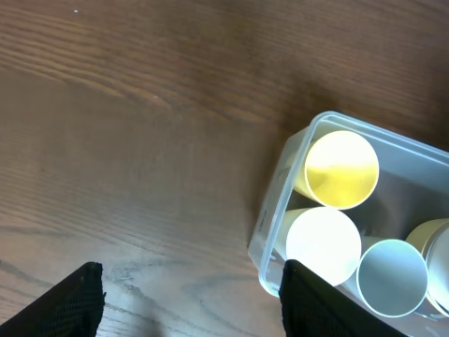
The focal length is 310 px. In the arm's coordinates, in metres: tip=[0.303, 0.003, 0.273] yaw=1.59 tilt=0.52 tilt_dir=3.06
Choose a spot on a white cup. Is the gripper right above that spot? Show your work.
White cup: pixel (387, 282)
Spot straight below the gripper: (171, 209)
Gap right in the image ≈ 0.234 m
Gap up in the image ≈ -0.073 m
Image right, in the arm's axes = (cos(yaw), sin(yaw)) = (cos(1.59), sin(1.59)) = (-0.019, 1.000)
Image up, in the arm's axes = (-sin(yaw), cos(yaw)) = (-1.000, -0.019)
Move = gap right × image right + gap up × image up = 0.234 × (-0.019, 1.000) + (-0.073) × (-1.000, -0.019) = (0.069, 0.235) m
Target = tip + move = (0.303, 0.003) + (0.069, 0.235) = (0.372, 0.238) m
Length of the move = √(0.069² + 0.235²) = 0.245 m
Lined up (within 0.02 m)? 0.245 ≥ 0.02, so no
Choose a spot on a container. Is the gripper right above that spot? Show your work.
Container: pixel (429, 187)
Spot straight below the gripper: (171, 209)
Gap right in the image ≈ 0.332 m
Gap up in the image ≈ 0.031 m
Image right, in the arm's axes = (cos(yaw), sin(yaw)) = (cos(1.59), sin(1.59)) = (-0.019, 1.000)
Image up, in the arm's axes = (-sin(yaw), cos(yaw)) = (-1.000, -0.019)
Move = gap right × image right + gap up × image up = 0.332 × (-0.019, 1.000) + 0.031 × (-1.000, -0.019) = (-0.037, 0.331) m
Target = tip + move = (0.303, 0.003) + (-0.037, 0.331) = (0.266, 0.334) m
Length of the move = √((-0.037)² + 0.331²) = 0.333 m
Lined up (within 0.02 m)? 0.333 ≥ 0.02, so no
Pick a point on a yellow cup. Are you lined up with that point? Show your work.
Yellow cup: pixel (338, 176)
Spot straight below the gripper: (171, 209)
Gap right in the image ≈ 0.177 m
Gap up in the image ≈ 0.041 m
Image right, in the arm's axes = (cos(yaw), sin(yaw)) = (cos(1.59), sin(1.59)) = (-0.019, 1.000)
Image up, in the arm's axes = (-sin(yaw), cos(yaw)) = (-1.000, -0.019)
Move = gap right × image right + gap up × image up = 0.177 × (-0.019, 1.000) + 0.041 × (-1.000, -0.019) = (-0.044, 0.176) m
Target = tip + move = (0.303, 0.003) + (-0.044, 0.176) = (0.259, 0.179) m
Length of the move = √((-0.044)² + 0.176²) = 0.181 m
Lined up (within 0.02 m)? 0.181 ≥ 0.02, so no
